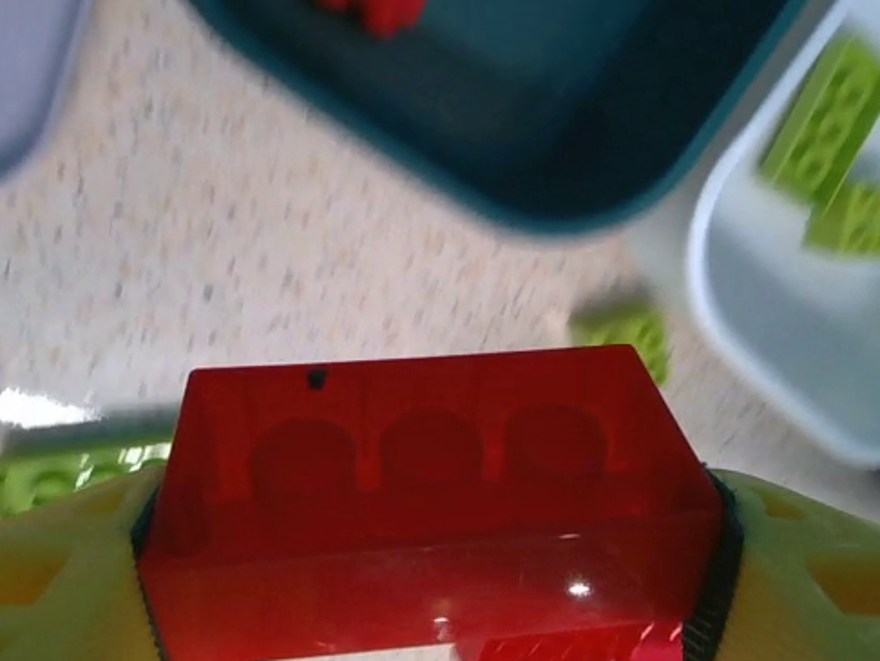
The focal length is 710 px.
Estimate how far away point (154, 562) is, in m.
0.072
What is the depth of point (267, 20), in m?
0.215
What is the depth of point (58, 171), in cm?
21.3
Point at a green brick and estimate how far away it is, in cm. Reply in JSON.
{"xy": [844, 95], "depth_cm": 27.7}
